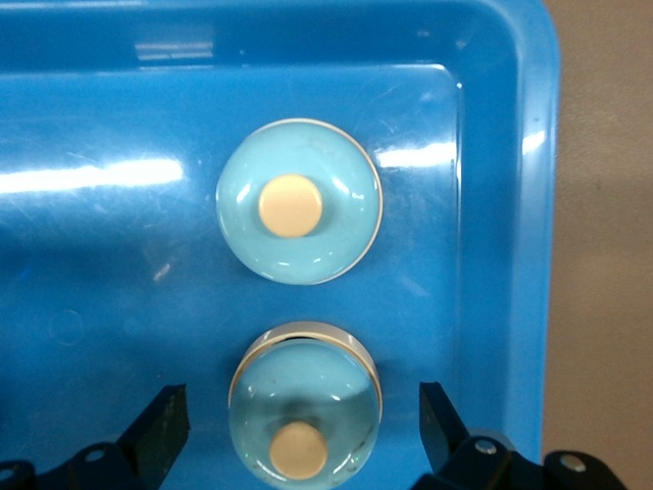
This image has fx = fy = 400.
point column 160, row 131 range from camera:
6.4 in
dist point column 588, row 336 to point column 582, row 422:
1.6 in
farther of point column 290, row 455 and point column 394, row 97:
Point column 394, row 97
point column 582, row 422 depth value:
7.0 in
